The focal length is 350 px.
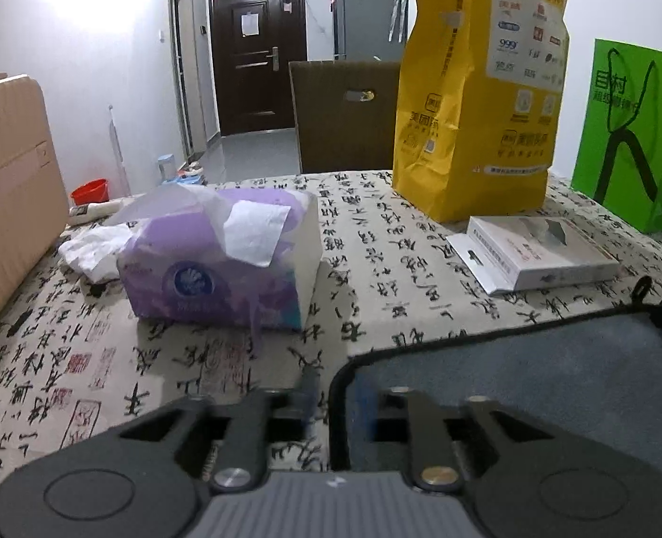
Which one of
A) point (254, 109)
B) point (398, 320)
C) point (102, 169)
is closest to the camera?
point (398, 320)

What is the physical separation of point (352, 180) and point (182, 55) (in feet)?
11.596

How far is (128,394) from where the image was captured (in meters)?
0.185

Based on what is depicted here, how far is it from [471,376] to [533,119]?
0.268 metres

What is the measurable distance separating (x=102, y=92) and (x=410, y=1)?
238.1cm

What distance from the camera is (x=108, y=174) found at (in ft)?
7.276

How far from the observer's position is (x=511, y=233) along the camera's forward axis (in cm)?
29.1

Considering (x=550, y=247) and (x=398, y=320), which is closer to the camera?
(x=398, y=320)

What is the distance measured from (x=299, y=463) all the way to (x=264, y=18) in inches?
181.01

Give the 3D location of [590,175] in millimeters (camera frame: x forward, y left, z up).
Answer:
(439, -411, 155)

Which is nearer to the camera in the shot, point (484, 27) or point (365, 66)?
point (484, 27)

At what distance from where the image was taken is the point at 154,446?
0.203ft

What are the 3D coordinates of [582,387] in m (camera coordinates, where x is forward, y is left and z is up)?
(0.160, -0.147, -0.067)

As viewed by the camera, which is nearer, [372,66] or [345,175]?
[345,175]

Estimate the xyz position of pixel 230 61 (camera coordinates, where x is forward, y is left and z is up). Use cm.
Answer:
(366.7, 122.5, 254.0)

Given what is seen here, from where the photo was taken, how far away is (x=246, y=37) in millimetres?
3535

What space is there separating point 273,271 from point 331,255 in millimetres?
117

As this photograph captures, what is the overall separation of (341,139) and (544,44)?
0.777 metres

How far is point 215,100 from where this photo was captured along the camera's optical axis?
12.771 feet

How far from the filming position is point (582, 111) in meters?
0.843

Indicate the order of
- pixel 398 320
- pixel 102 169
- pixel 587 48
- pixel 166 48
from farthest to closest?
pixel 166 48
pixel 102 169
pixel 587 48
pixel 398 320

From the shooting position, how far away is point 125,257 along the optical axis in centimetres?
21.3

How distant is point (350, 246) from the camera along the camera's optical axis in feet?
1.059
